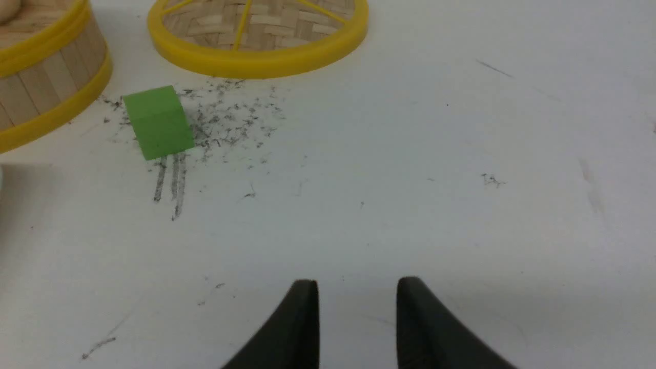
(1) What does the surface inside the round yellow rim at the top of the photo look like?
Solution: It has a woven, basket-like pattern crossed by thin yellow strips.
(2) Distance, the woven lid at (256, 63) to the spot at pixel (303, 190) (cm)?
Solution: Approximately 14.4 centimetres.
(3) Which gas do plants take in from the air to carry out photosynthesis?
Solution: Plants take in carbon dioxide for photosynthesis.
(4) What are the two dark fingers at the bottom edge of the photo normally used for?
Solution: They are used for gripping and holding objects.
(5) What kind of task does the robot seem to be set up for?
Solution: Picking up a small block
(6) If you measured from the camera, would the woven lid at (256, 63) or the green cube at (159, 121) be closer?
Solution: That would be the green cube.
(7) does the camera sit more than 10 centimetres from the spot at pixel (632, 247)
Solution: Yes.
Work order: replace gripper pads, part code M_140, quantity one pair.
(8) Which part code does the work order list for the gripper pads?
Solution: The work order lists part code M_140.
